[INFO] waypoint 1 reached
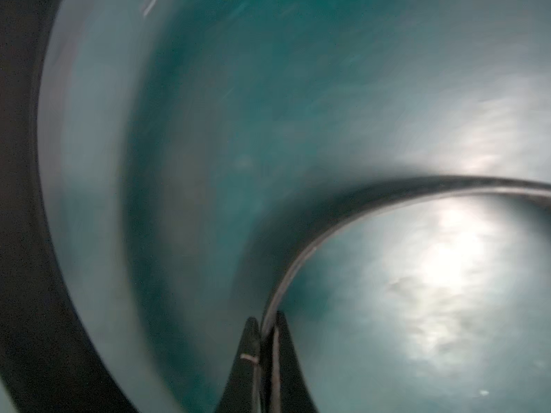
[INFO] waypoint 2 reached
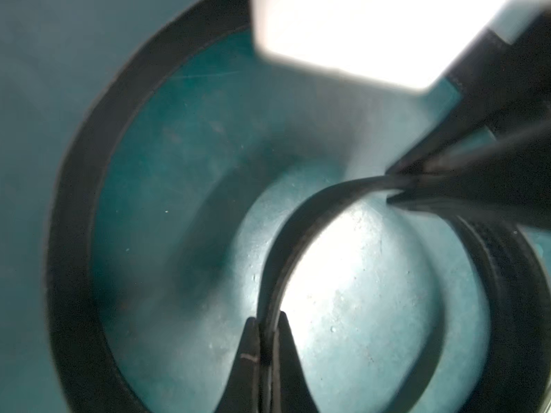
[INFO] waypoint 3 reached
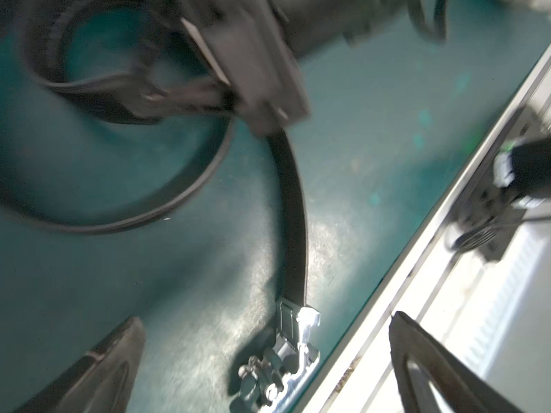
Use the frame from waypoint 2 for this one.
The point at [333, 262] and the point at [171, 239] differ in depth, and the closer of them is the point at [171, 239].
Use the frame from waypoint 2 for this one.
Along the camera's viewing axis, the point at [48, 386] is 0.110 m out.
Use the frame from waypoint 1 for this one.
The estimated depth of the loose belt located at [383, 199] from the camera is 0.092 m.
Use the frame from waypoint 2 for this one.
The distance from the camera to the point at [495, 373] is 0.166 m.
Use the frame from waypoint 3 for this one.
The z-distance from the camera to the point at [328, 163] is 0.219 m.
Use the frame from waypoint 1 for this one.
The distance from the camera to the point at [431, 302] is 0.094 m.
